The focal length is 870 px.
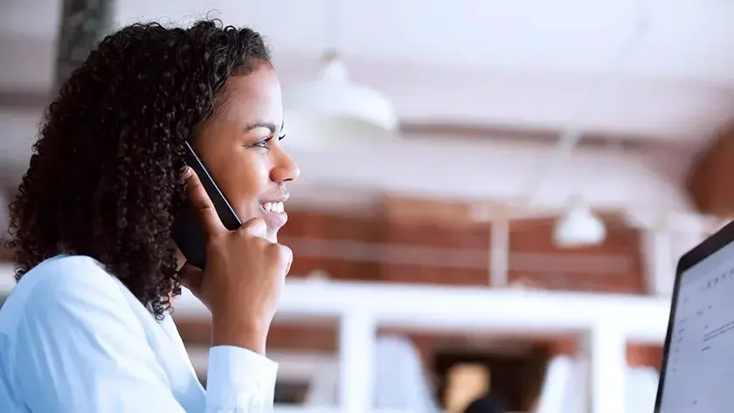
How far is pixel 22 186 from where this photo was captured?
1055 millimetres

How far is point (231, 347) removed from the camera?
86 cm

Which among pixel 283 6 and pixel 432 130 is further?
pixel 432 130

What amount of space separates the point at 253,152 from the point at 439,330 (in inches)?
88.8

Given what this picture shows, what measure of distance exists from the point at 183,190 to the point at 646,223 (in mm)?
5820

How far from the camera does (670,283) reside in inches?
252

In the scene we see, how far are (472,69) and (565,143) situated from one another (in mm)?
1222

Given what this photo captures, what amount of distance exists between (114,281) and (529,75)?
4.39 meters

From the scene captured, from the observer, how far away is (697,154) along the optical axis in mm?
6195

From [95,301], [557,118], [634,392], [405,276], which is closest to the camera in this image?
[95,301]

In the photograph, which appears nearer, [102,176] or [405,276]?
[102,176]

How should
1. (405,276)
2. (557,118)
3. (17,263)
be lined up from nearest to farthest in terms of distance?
(17,263)
(557,118)
(405,276)

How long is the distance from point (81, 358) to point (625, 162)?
19.9ft

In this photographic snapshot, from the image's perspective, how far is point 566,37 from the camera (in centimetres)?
449

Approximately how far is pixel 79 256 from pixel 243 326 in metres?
0.18

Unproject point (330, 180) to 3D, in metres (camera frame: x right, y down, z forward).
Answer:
(-0.28, -0.20, 6.65)

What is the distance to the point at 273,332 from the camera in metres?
6.62

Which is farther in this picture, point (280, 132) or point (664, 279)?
point (664, 279)

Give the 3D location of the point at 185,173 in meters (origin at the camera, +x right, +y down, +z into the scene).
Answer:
(-0.21, -0.04, 0.99)

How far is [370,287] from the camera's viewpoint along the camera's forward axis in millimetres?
2895

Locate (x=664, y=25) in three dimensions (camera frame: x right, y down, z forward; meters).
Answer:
(1.49, -0.91, 4.37)

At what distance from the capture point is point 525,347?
25.8 feet

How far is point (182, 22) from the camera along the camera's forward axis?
4.34ft
